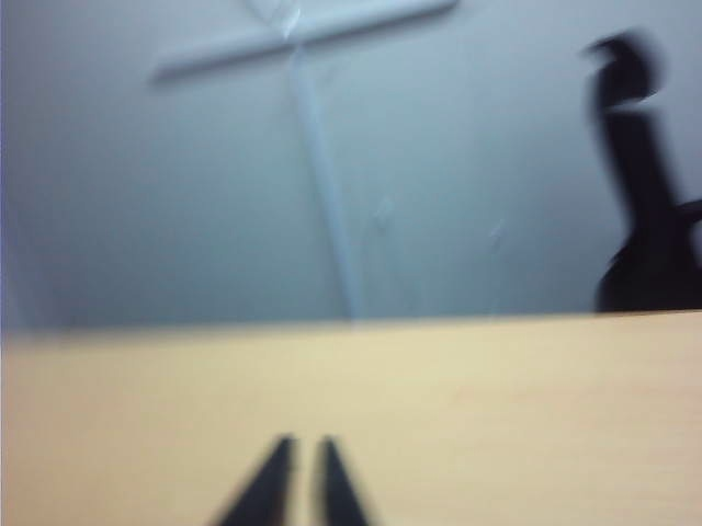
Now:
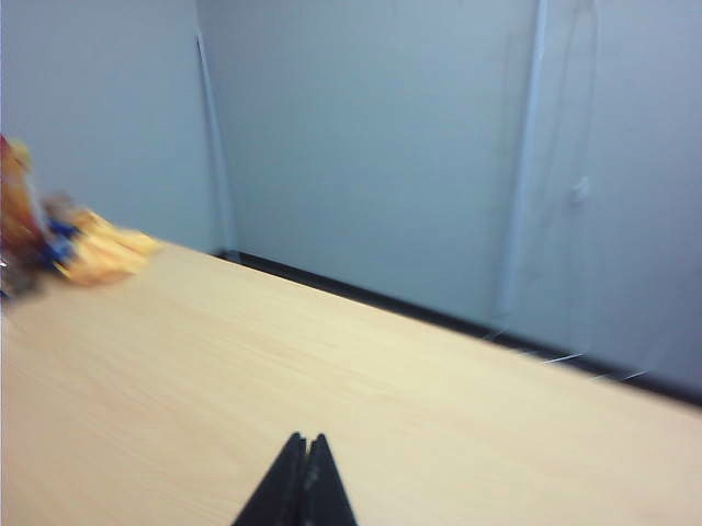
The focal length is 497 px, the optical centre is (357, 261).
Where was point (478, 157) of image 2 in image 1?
[290, 205]
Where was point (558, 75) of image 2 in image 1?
[333, 120]
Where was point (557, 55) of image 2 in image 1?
[327, 104]
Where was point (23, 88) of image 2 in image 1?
out of view
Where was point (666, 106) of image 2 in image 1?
[422, 127]
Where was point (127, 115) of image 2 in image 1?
out of view
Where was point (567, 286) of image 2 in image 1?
[401, 297]
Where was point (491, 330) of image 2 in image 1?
hidden
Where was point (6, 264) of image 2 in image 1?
out of view
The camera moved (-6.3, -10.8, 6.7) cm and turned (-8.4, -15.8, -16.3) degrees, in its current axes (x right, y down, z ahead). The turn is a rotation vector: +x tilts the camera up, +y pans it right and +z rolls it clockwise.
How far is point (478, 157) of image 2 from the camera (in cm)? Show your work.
Same point in image 1: (290, 205)
Lens distortion: small
Without the rotation = (290, 205) rotated by (8.4, 15.8, 16.3) degrees = (456, 132)
Parallax in y = 132 − 157 = -25 px
Pixels from centre = 132 − 261 = -129 px
Depth = (focal length × move down − pixels from centre × move ahead) ÷ parallax = (497 × (-10.8) − (-129) × 6.7) ÷ (-25) = (-5367.6 − (-864.3)) ÷ (-25) = -4503.3 ÷ (-25) = 180.1 cm
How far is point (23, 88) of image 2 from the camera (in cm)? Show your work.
Same point in image 1: out of view, so can't triangulate
Depth ≈ 177.9 cm
